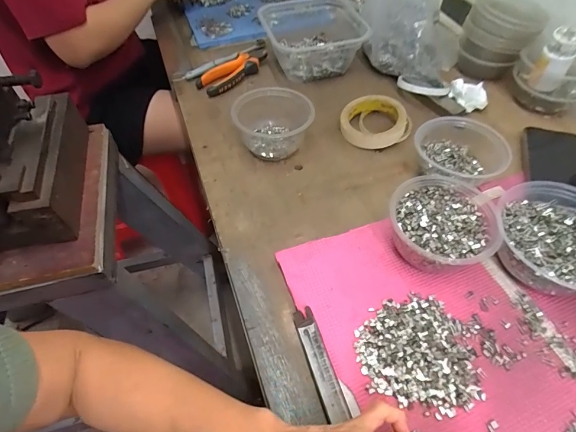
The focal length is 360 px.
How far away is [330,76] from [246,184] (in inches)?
11.15

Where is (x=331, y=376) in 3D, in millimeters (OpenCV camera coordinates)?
(41, 150, 340)

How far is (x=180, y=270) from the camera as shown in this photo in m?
1.196

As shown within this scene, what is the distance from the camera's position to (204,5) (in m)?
0.807

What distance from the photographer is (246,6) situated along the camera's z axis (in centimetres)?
79.3

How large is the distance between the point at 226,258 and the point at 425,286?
23.3cm

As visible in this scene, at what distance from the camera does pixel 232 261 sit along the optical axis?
441 mm

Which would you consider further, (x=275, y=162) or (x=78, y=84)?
(x=78, y=84)

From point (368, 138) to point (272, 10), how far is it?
0.332 meters

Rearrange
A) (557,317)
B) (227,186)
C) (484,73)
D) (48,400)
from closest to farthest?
(48,400) < (557,317) < (227,186) < (484,73)

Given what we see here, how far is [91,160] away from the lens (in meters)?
0.578

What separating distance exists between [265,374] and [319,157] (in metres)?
0.312

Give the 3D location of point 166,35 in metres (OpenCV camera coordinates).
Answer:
(-0.251, -0.372, 0.748)

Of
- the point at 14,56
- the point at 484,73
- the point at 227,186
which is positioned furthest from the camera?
the point at 14,56

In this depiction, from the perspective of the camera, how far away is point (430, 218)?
396 millimetres

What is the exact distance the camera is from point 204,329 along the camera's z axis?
1060mm

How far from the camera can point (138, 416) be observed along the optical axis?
29.9cm

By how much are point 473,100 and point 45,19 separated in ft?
2.373

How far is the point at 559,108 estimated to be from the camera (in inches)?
22.68

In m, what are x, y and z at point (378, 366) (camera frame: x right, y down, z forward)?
(0.087, 0.146, 0.351)

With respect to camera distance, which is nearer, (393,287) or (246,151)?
(393,287)

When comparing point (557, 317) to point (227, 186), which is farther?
point (227, 186)

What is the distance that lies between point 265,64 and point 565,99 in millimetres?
499
